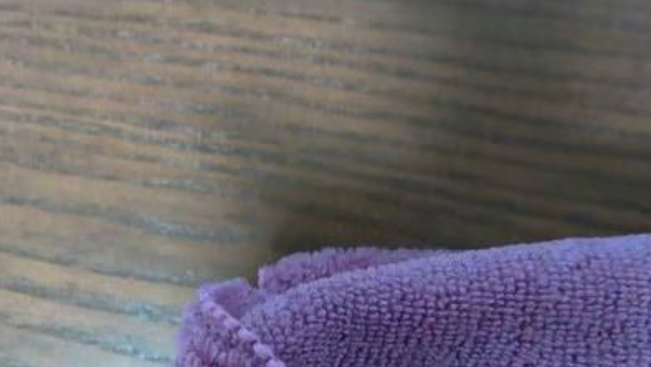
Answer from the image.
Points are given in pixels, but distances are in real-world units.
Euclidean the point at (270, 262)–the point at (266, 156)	0.026 metres.
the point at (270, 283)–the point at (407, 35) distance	0.070 metres.
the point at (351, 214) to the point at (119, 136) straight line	0.061 metres.
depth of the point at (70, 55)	0.137 metres.
